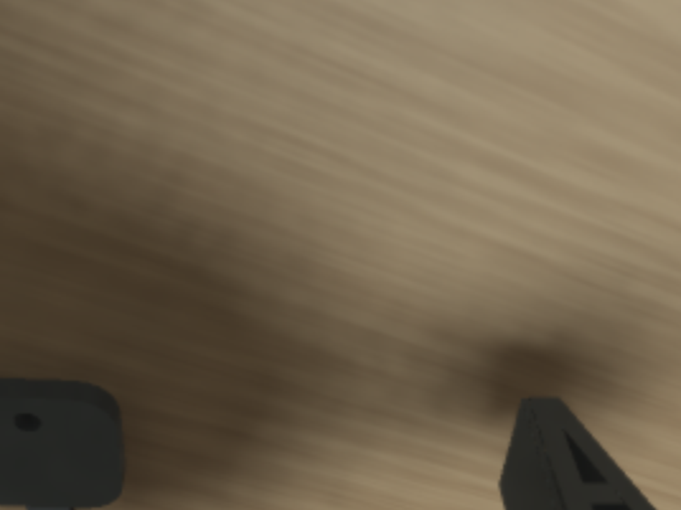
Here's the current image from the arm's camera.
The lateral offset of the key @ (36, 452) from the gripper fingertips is 1.8 centimeters to the left.
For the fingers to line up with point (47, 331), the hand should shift 1.4 centimeters to the left.
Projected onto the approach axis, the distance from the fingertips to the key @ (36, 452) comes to 0.7 centimeters.
